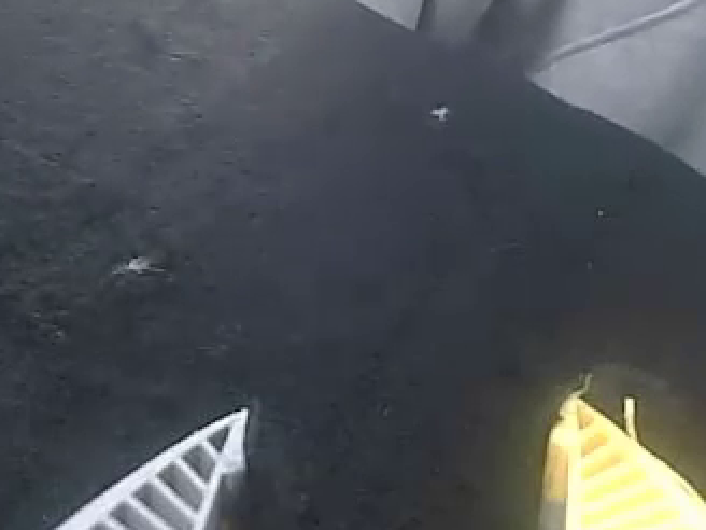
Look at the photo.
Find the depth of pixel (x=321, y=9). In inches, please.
18.4
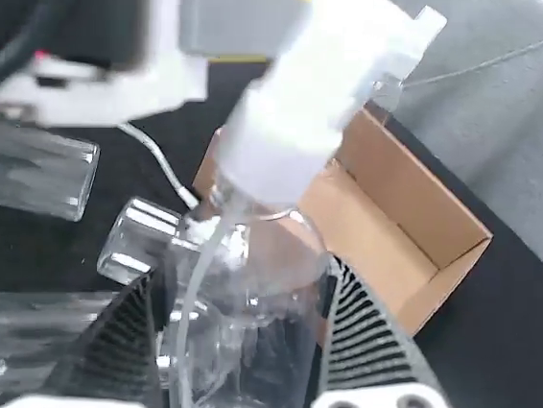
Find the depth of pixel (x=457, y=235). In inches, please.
13.4
